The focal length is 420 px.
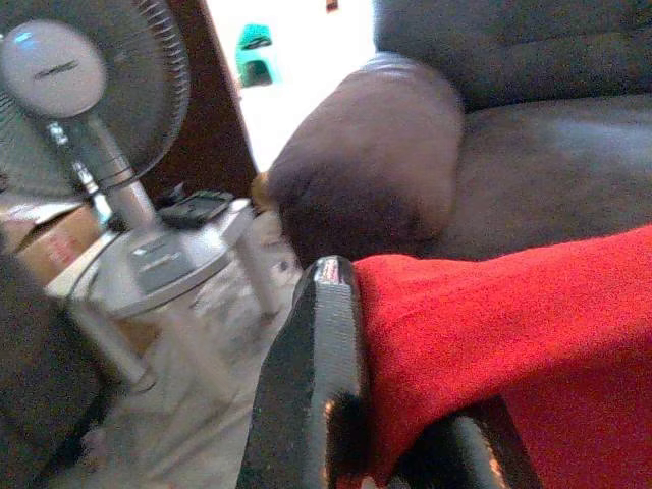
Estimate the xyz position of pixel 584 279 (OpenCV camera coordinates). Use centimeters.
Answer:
(3.9, 0.6, 6.3)

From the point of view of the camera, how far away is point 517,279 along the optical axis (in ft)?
0.216

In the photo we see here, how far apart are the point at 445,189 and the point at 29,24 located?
539mm

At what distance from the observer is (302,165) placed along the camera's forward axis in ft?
1.839

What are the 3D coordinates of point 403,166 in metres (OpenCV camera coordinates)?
(0.101, -0.103, 0.556)

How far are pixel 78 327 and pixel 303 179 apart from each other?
60.9 cm

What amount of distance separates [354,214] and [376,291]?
1.586ft

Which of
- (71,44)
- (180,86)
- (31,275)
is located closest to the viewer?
(71,44)

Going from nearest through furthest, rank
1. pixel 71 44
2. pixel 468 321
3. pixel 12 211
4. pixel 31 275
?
pixel 468 321 < pixel 71 44 < pixel 31 275 < pixel 12 211

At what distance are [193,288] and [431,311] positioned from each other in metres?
0.709

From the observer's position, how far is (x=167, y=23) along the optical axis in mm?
566

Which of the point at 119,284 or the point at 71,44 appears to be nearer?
the point at 71,44

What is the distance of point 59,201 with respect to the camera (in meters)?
0.584

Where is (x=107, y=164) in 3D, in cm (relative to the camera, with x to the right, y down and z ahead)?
(-32.1, -11.5, 59.8)

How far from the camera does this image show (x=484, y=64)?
2.801 ft

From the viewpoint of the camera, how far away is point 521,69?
0.840 meters

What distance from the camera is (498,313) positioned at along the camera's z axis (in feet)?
0.200

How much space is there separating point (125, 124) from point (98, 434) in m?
0.660

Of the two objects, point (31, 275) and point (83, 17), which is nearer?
point (83, 17)

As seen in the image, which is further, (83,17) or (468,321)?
(83,17)

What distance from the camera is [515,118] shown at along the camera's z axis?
0.798 meters

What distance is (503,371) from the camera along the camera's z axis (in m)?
0.055

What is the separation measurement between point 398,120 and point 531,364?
627 millimetres
